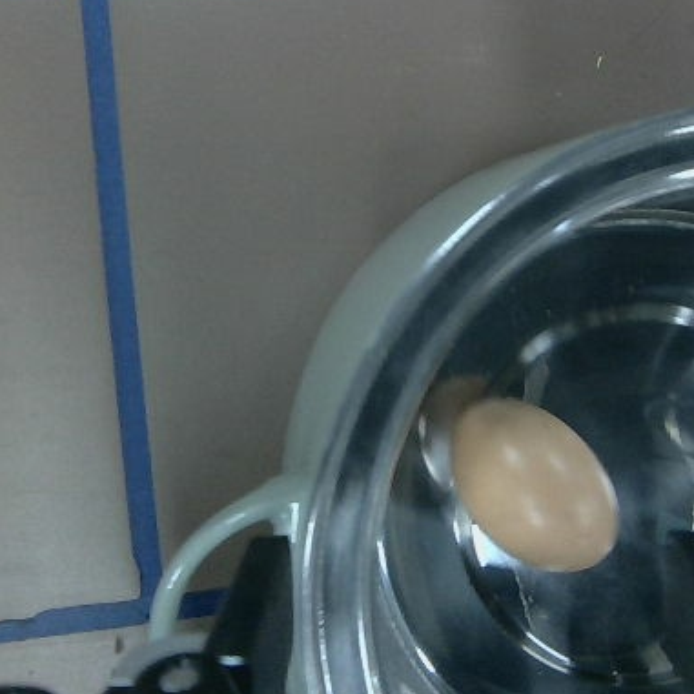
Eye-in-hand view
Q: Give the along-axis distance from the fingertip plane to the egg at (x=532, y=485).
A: around 3.8 in
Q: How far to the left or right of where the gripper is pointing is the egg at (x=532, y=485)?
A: 1.0 in right
